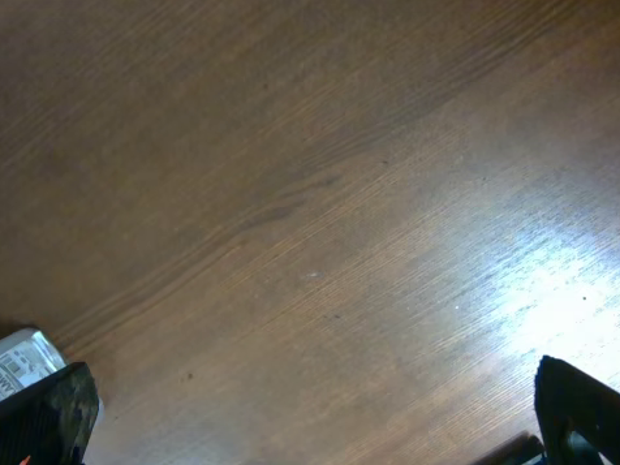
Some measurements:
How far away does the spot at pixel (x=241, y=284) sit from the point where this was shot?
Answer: I'd say 0.387 meters.
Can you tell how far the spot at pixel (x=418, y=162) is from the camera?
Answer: 0.371 meters from the camera.
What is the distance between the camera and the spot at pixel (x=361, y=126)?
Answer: Maybe 0.365 meters.
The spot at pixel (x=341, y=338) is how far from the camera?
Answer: Estimated at 0.397 meters.
